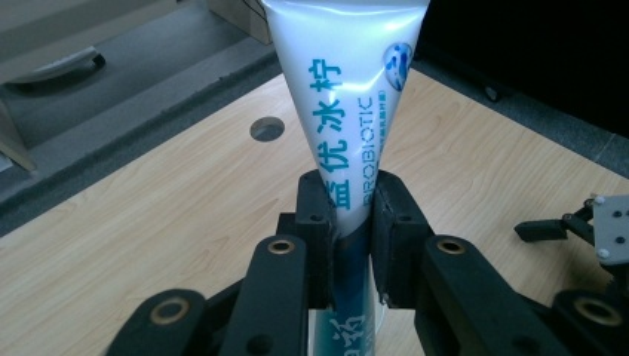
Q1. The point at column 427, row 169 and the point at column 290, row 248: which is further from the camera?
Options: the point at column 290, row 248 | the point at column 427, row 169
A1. the point at column 427, row 169

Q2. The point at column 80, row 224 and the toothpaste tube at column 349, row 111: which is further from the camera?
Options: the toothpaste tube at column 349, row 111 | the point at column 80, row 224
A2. the point at column 80, row 224

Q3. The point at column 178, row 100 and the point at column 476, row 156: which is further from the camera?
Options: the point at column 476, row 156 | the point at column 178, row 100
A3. the point at column 178, row 100

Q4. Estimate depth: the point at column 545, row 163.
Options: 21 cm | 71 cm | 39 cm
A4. 39 cm

